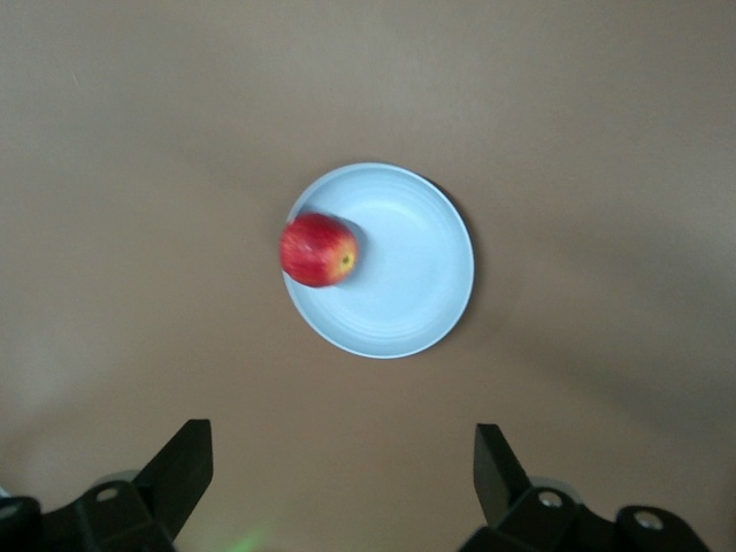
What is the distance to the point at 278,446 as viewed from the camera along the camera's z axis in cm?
57.9

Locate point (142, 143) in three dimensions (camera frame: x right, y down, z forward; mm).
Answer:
(-273, -164, 527)

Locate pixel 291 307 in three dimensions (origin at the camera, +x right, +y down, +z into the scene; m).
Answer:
(-0.093, 0.031, 0.520)

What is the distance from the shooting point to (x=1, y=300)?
0.68m

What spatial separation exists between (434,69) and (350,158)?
115mm

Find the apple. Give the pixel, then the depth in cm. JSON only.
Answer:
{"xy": [317, 250], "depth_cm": 40.6}

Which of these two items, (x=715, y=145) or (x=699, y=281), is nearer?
(x=715, y=145)

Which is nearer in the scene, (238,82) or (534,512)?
(534,512)

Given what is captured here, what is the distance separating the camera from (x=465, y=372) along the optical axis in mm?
472

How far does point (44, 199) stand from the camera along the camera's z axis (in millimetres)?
598

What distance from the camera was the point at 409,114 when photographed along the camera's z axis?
0.42 m

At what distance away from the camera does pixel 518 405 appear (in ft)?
1.52

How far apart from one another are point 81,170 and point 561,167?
0.57 metres

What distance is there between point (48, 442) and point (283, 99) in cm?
69.0

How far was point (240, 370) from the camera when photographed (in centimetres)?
56.7

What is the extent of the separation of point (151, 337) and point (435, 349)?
387 millimetres

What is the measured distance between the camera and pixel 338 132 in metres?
0.45

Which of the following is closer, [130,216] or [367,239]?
[367,239]
